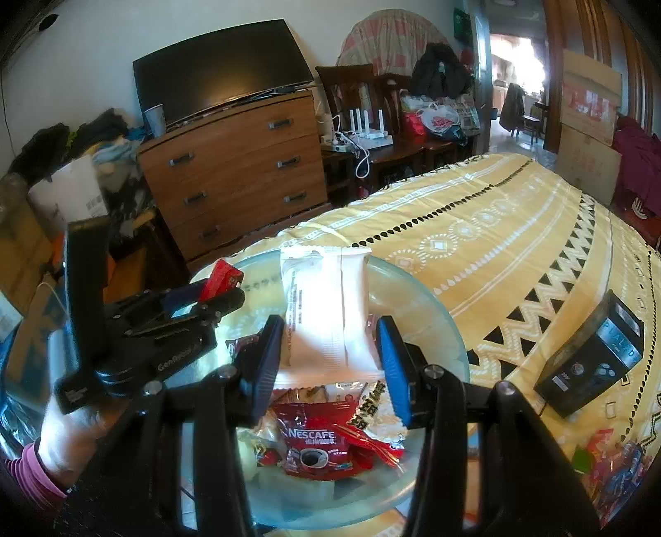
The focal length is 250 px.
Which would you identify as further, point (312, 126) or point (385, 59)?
point (385, 59)

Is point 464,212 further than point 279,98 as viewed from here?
No

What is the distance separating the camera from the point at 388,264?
0.333 meters

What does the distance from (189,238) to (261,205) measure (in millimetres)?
368

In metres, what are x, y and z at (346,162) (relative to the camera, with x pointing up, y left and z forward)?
(0.531, -0.111, 1.279)

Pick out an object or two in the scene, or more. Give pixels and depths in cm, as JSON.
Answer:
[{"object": "white packet", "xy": [327, 313], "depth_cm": 11.9}]

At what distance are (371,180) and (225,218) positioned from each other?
760 millimetres

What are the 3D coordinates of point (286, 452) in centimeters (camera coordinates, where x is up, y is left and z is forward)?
(-22.6, 4.7, 23.6)

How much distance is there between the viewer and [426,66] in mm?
1371

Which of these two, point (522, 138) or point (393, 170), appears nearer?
point (393, 170)

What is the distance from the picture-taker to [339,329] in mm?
115

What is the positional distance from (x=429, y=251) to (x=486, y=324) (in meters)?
0.198

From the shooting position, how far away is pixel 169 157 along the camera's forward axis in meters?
0.792

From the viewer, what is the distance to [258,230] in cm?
119.1

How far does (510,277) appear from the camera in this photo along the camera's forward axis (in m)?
0.421

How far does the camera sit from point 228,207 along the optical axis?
1.039 meters

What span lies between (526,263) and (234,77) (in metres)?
1.310

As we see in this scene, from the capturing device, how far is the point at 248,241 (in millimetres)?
1186
